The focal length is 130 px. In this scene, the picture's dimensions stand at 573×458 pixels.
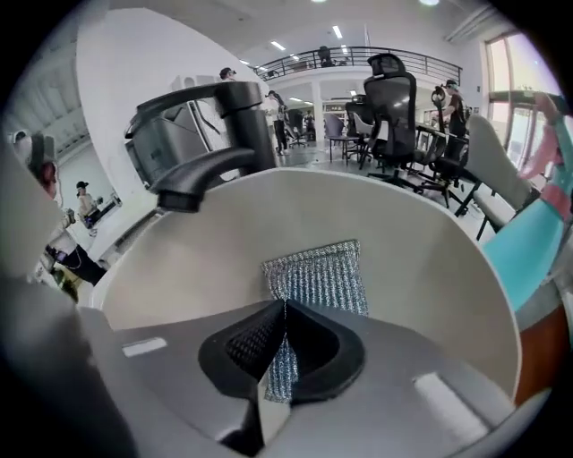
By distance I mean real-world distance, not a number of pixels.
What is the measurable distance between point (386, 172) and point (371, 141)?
2.906 feet

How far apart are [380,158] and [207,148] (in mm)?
1452

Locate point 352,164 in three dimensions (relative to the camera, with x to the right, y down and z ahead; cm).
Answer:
(111.2, -114.7, 195.6)

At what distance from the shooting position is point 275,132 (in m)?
2.843

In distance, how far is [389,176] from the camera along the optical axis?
44.03 inches

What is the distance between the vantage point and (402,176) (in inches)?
42.40

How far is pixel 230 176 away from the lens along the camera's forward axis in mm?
1215

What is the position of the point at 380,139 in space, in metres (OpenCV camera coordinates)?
(0.781, -0.770, 0.844)

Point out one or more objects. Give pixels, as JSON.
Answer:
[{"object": "faucet", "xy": [207, 168]}, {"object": "scrubber", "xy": [318, 271]}]

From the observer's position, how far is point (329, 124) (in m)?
1.805

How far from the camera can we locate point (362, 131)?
56.28 inches

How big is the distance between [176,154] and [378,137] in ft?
5.077

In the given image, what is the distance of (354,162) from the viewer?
6.614 ft

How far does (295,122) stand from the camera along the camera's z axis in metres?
3.180
